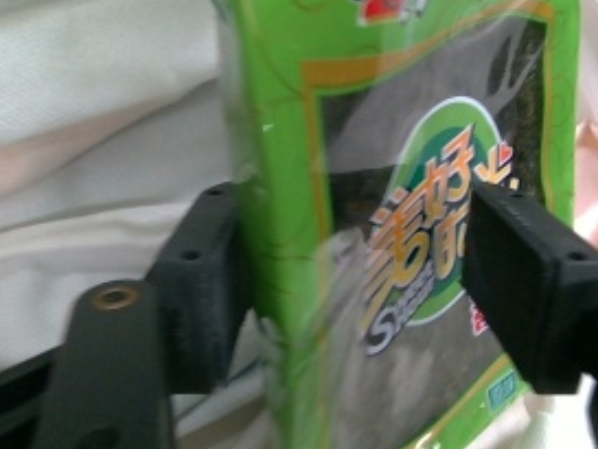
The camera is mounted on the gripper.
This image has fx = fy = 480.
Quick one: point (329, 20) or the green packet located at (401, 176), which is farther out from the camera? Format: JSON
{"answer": "green packet located at (401, 176)"}

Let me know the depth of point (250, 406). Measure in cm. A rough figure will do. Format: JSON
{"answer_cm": 13}

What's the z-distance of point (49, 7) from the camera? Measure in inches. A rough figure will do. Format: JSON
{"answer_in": 3}

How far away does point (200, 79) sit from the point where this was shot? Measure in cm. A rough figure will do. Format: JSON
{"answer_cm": 12}

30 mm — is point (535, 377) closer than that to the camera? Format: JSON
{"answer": false}

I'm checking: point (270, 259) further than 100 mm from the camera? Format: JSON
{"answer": false}

